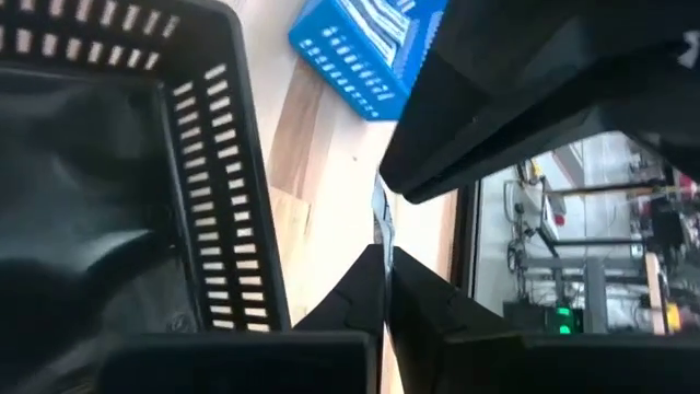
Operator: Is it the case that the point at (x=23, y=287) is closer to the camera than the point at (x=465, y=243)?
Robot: yes
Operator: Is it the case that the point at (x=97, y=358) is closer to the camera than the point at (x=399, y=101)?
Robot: yes
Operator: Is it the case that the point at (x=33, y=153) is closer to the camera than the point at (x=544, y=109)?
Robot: no
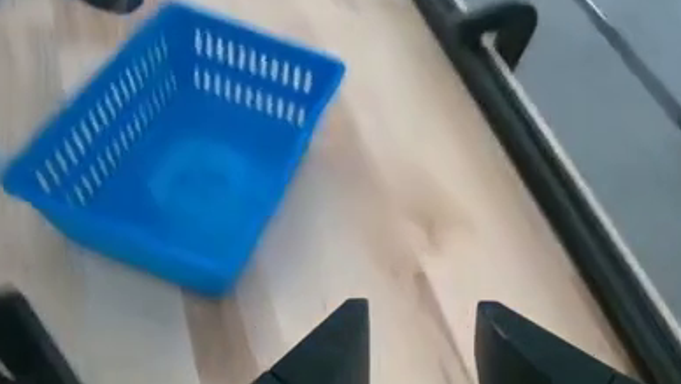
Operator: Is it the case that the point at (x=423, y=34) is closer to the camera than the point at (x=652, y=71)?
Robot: yes
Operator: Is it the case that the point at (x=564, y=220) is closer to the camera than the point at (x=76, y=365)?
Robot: no
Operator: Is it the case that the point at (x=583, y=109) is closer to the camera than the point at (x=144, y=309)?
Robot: no
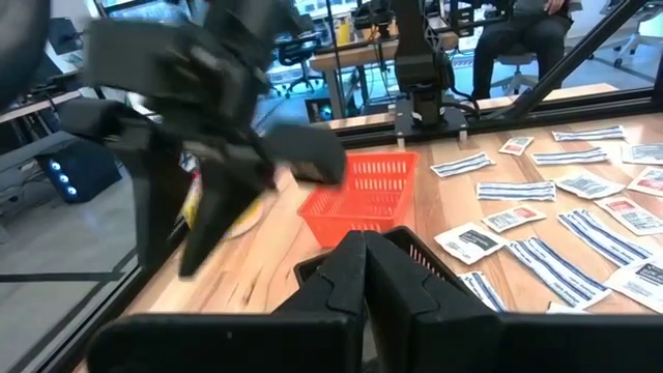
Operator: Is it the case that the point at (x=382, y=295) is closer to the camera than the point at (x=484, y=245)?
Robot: yes
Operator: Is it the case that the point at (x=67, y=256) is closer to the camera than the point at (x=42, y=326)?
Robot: no
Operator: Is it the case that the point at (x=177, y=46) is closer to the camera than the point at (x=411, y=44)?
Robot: yes
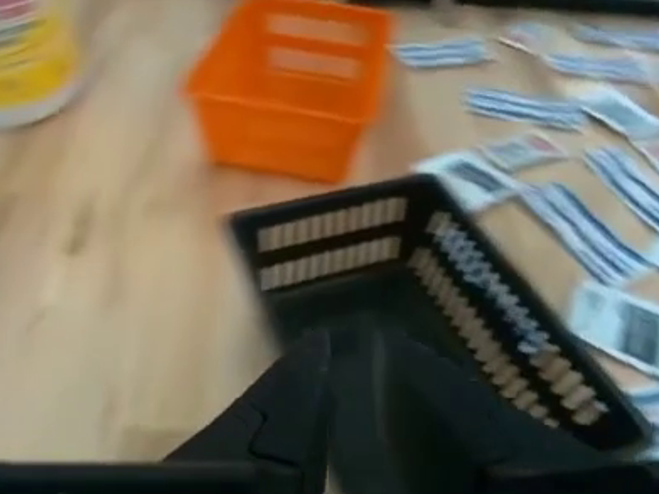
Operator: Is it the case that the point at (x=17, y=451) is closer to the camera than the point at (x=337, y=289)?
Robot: yes
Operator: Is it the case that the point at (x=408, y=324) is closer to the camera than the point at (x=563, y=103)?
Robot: yes
